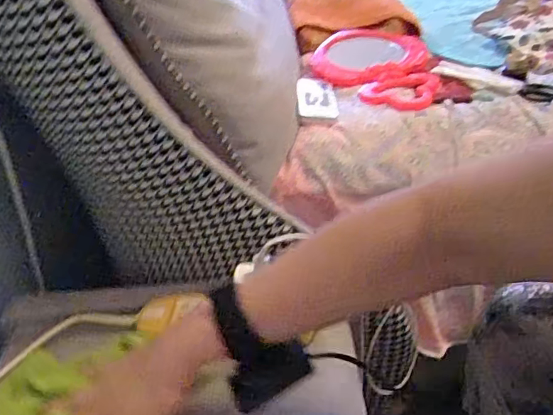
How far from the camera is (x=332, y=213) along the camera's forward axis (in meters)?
0.702

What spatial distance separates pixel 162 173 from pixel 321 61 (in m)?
0.479

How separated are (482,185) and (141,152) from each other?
0.960 ft

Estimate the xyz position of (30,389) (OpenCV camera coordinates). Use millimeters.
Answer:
(-224, 166, 488)

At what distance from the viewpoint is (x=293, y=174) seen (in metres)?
0.709

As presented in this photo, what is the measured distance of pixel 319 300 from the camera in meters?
0.405

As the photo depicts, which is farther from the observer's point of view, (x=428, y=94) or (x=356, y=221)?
(x=428, y=94)

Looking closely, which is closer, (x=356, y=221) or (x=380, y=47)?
(x=356, y=221)

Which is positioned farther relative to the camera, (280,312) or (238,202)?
(238,202)

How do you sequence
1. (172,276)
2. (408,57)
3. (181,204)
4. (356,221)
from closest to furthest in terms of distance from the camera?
1. (356,221)
2. (181,204)
3. (172,276)
4. (408,57)

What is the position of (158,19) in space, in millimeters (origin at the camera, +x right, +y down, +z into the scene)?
(-119, -190, 538)

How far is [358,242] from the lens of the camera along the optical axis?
0.394m

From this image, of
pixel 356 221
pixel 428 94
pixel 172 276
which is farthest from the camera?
pixel 428 94

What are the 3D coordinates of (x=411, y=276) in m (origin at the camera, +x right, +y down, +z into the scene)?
(0.099, 0.051, 0.396)

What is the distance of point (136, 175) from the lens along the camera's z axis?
0.509 m

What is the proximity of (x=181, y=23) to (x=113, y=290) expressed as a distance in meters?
0.301

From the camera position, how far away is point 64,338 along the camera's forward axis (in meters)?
0.549

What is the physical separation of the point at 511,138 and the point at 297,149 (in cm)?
29.2

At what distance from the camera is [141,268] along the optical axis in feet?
2.009

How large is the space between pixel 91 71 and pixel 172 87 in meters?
0.137

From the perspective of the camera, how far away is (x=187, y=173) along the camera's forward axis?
1.668 ft

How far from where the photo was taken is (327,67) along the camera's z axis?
0.873 metres

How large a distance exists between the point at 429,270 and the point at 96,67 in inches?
12.10
